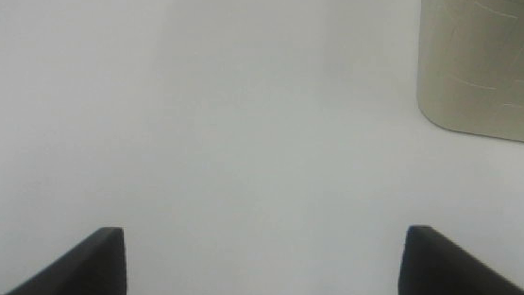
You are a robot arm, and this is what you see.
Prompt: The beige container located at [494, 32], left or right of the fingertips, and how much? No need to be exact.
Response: Right: 15 centimetres.

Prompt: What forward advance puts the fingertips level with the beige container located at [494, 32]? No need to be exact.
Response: 19 centimetres.

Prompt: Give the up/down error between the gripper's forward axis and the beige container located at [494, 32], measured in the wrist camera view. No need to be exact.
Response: Up: 3 centimetres.

